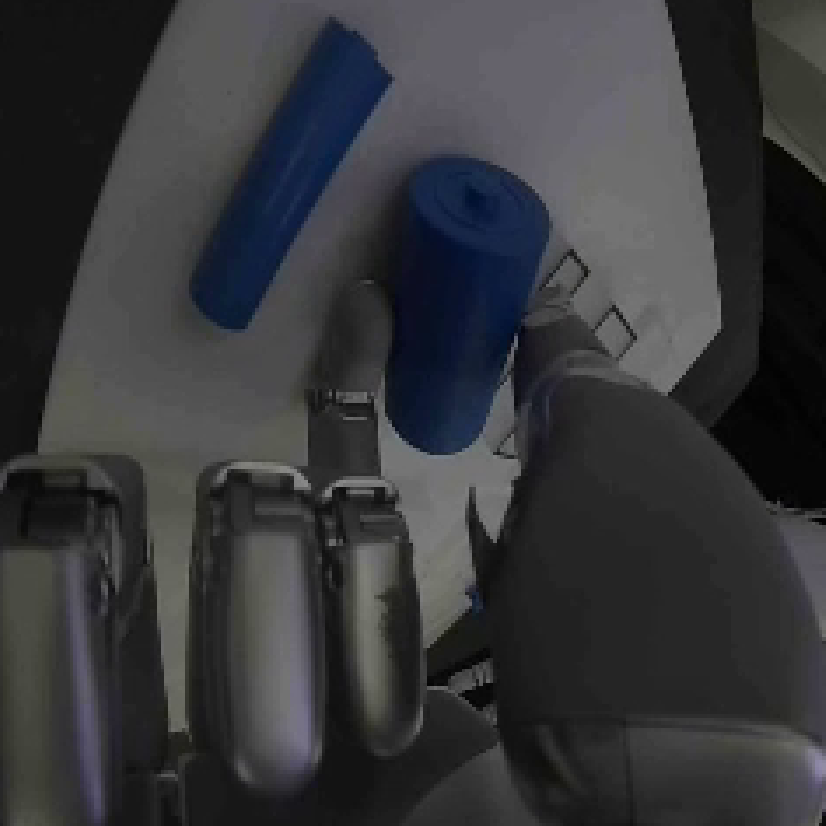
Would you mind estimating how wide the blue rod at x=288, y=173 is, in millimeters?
I'd estimate 16 millimeters.
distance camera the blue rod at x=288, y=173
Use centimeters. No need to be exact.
Looks like 8 centimeters.
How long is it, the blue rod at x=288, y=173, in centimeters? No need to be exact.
5 centimeters.
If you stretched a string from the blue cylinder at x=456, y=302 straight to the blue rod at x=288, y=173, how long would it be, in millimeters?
About 42 millimeters.
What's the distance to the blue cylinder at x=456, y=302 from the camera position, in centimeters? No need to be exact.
I'd estimate 10 centimeters.
